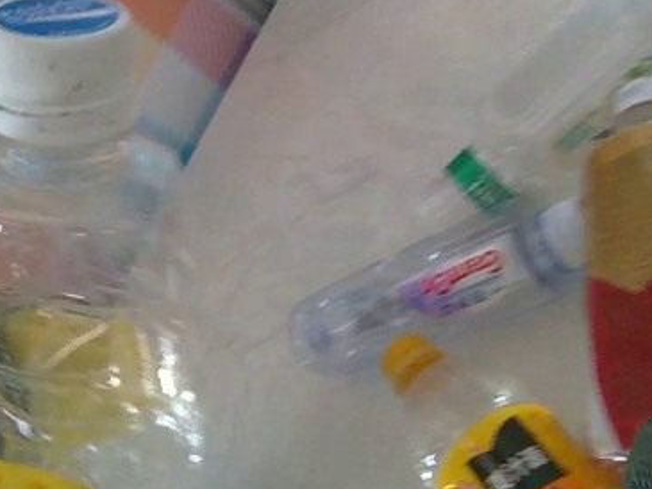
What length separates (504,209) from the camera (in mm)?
394

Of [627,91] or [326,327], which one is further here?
[326,327]

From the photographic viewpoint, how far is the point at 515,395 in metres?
0.36

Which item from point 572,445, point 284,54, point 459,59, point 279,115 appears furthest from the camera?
point 284,54

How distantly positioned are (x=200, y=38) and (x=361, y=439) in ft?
1.92

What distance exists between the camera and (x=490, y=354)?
383mm

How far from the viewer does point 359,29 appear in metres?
0.65

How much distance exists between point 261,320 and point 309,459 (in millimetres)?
132

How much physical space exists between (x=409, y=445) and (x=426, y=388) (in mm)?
72

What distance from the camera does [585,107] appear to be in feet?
1.17

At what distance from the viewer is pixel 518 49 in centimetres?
48.0

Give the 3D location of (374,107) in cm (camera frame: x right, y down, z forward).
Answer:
(3.9, -11.1, 56.9)

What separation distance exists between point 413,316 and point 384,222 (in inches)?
5.19

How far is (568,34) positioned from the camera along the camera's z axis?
1.205 feet

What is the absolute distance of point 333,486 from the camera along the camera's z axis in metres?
0.42

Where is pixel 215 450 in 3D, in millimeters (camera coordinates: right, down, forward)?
(-80, 148, 509)

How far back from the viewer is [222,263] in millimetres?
625

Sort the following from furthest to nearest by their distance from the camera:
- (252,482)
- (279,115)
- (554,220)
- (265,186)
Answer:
(279,115) > (265,186) > (252,482) > (554,220)

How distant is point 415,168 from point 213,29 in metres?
0.46

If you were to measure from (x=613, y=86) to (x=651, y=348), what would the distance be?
150 millimetres

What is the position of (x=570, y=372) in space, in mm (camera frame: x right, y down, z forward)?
(115, 60, 347)

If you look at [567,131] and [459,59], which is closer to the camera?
[567,131]
